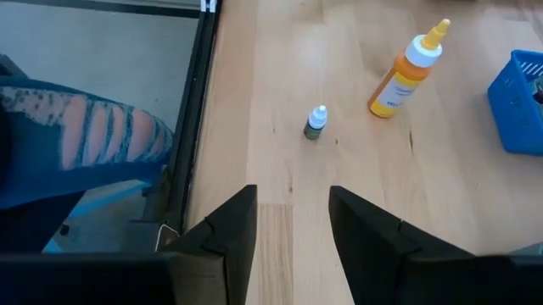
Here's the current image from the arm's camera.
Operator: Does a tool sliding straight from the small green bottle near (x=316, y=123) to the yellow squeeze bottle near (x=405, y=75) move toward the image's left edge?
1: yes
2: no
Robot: 2
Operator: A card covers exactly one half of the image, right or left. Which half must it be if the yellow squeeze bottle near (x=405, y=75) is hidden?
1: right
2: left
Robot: 1
